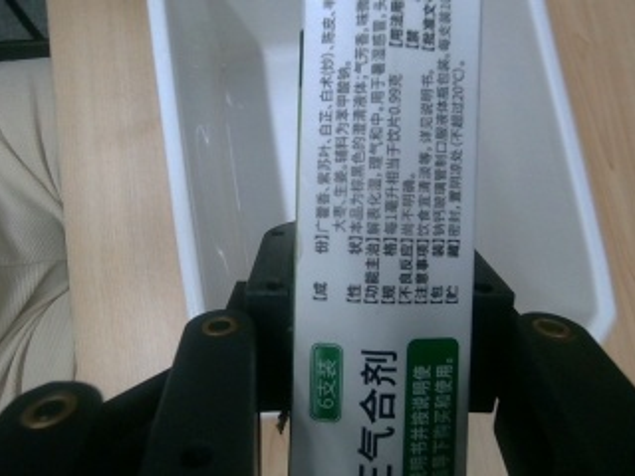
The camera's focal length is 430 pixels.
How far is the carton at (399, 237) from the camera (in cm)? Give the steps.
True span: about 2.9 cm
Endpoints: (295, 236), (472, 239)
Apparent span = sqrt((472 - 295)^2 + (239 - 236)^2) = 177 px
Depth = focal length * true span / apparent span = 430 * 2.9 / 177 = 7.0 cm
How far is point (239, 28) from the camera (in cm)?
30.4
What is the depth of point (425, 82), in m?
0.071
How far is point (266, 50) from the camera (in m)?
0.323
